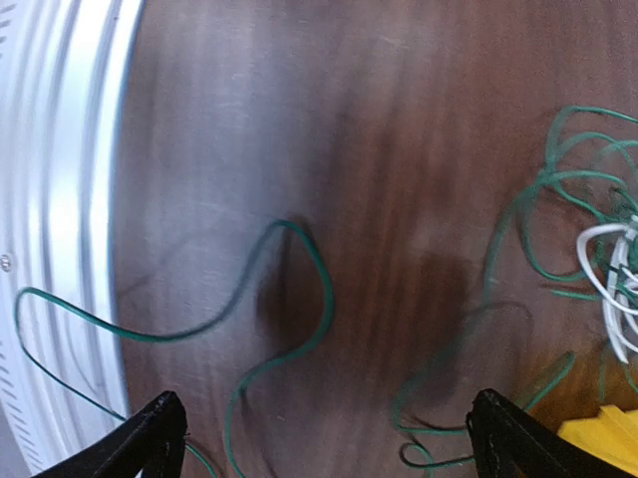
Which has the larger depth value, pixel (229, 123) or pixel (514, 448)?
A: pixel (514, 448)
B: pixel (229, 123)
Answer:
B
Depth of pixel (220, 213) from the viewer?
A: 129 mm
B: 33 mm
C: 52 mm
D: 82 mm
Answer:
A
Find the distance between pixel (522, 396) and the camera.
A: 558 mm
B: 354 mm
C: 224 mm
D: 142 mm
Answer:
D
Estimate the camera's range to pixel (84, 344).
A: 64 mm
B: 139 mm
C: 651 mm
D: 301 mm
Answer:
B
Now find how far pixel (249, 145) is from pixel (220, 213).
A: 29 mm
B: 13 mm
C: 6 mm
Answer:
A
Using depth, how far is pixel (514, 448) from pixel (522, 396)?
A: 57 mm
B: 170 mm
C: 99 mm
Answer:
C
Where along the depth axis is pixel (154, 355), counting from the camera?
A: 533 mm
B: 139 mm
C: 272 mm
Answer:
B
